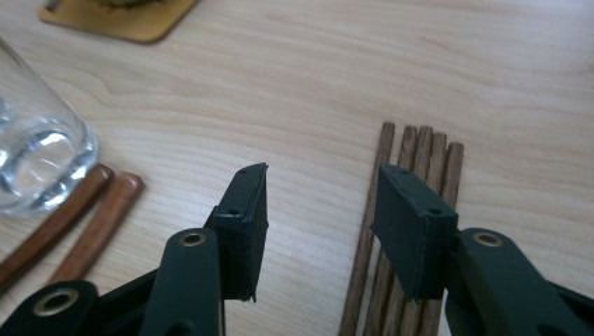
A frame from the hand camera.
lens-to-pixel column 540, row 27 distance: 19.9 centimeters
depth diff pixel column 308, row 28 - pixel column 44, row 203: 5.9 centimeters
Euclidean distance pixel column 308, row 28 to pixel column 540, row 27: 15.4 centimeters
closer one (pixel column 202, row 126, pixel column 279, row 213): pixel column 279, row 213
